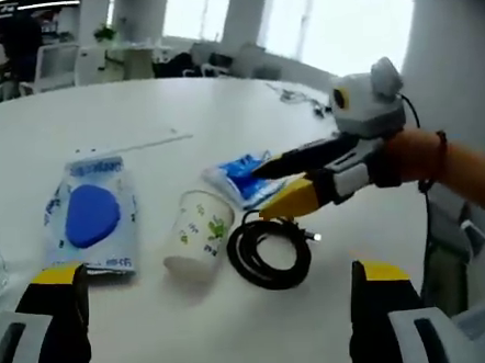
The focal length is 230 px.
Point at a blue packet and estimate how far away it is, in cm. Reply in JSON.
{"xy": [243, 177], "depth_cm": 37.7}
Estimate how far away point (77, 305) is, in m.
0.068
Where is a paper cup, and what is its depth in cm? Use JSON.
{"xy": [196, 230], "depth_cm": 22.1}
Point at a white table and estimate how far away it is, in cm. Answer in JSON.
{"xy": [167, 336], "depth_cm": 17.2}
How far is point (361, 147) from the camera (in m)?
0.190
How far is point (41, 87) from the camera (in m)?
1.499
